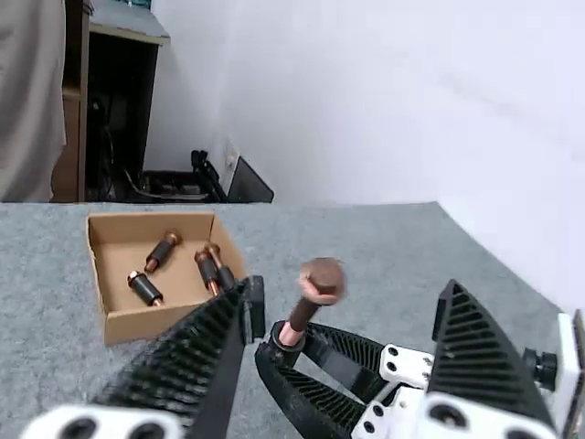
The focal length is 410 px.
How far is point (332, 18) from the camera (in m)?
1.05
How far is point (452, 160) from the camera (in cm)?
78.7
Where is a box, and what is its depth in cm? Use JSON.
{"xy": [121, 238], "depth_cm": 50.5}
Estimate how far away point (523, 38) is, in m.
0.66
